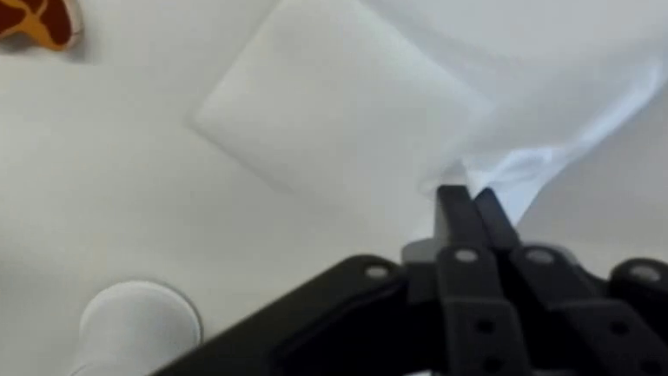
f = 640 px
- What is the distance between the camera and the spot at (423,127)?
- 24.6 centimeters
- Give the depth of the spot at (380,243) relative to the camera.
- 26.7 centimeters
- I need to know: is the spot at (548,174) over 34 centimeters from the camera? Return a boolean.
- False
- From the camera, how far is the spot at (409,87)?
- 24.0 centimeters
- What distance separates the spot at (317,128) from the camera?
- 24.7 centimeters
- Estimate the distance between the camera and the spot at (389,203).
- 25.9 centimeters
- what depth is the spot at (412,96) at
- 24.1 centimeters
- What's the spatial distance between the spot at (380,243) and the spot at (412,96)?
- 6.4 centimeters
